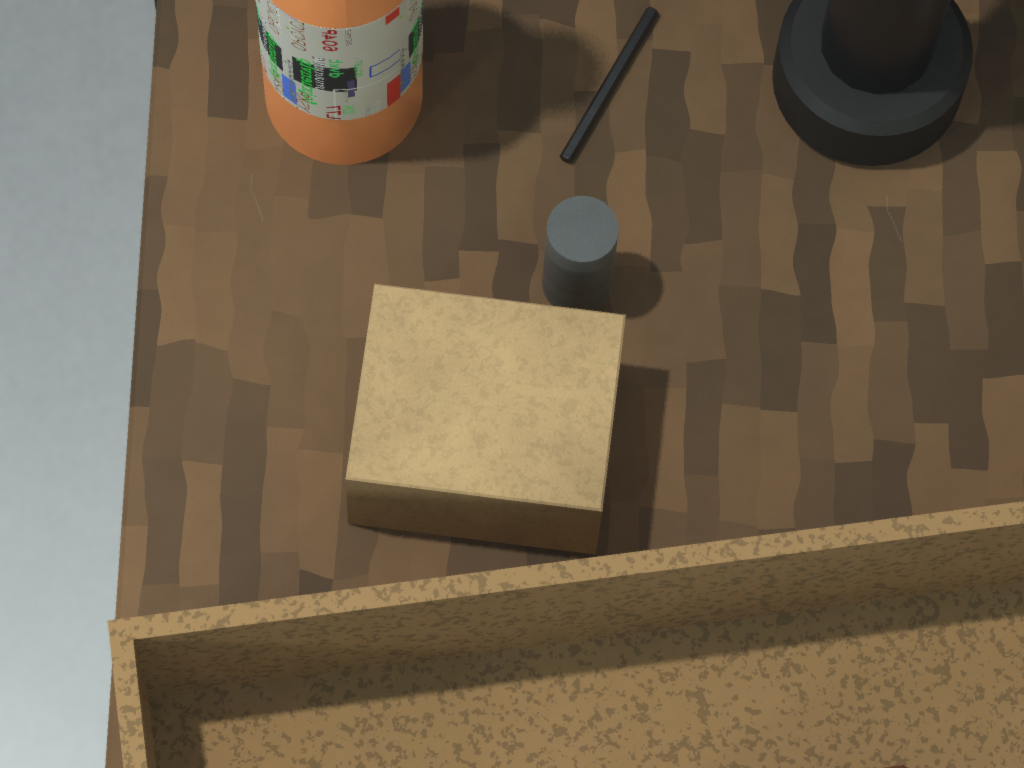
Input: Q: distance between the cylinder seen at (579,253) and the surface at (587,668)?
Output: 0.15 metres.
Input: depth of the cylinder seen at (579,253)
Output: 1.26 metres.
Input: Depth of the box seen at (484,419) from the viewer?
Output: 1.24 metres.
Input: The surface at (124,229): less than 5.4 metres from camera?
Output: Yes.
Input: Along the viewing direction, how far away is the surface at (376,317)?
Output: 1.25 metres.
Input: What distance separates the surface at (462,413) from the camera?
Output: 1.24 metres.
